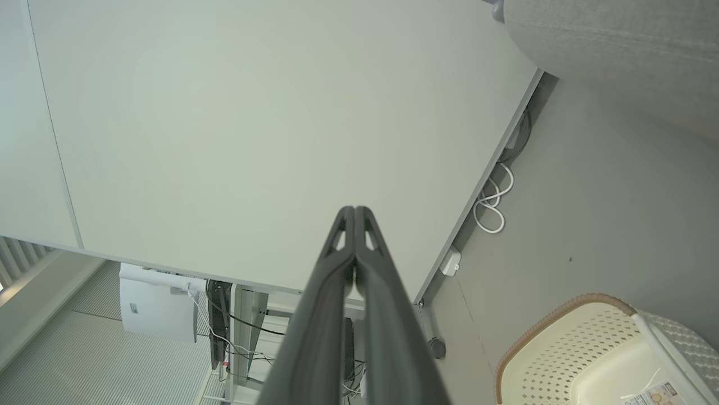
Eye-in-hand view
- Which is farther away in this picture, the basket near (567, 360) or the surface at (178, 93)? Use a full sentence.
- Out of the basket near (567, 360) and the surface at (178, 93), the one further from the camera is the surface at (178, 93).
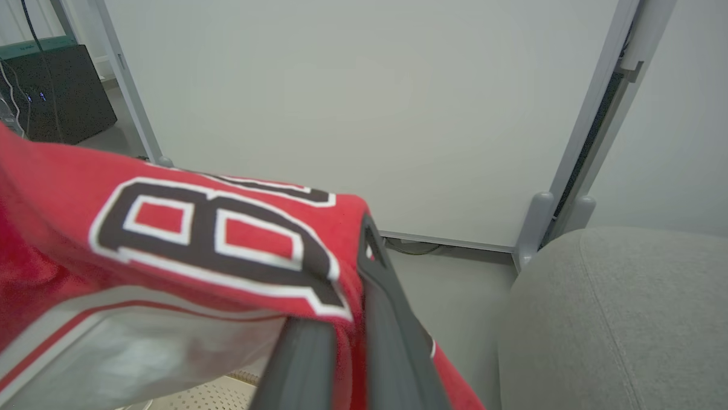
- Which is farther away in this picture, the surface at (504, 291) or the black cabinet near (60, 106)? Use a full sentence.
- Out of the surface at (504, 291) and the black cabinet near (60, 106), the one further from the camera is the black cabinet near (60, 106).
